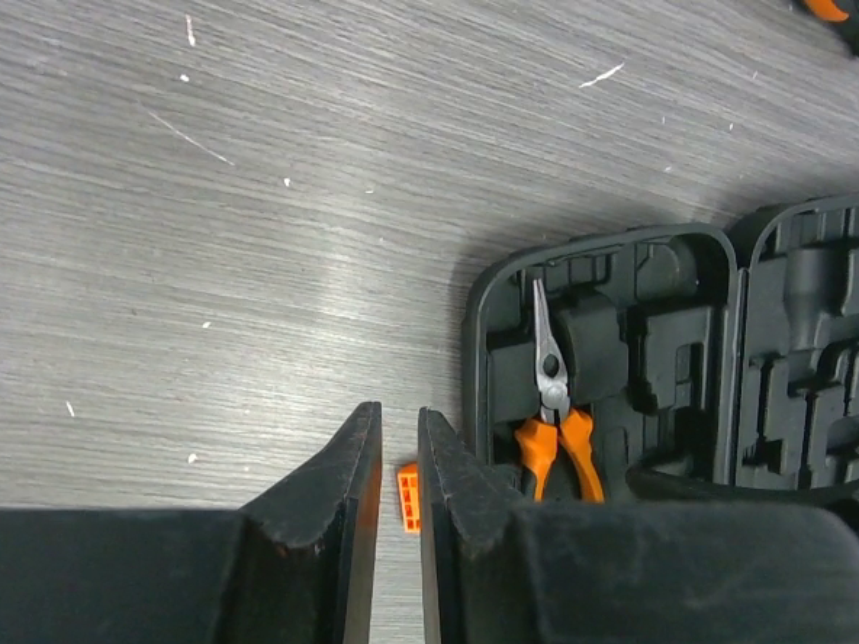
Would the gripper still be short of the case @ <666, 334> after advancing 200mm in the direction it points?
=> no
Please say if the case @ <666, 334> is on the left or right of the tool.
=> right
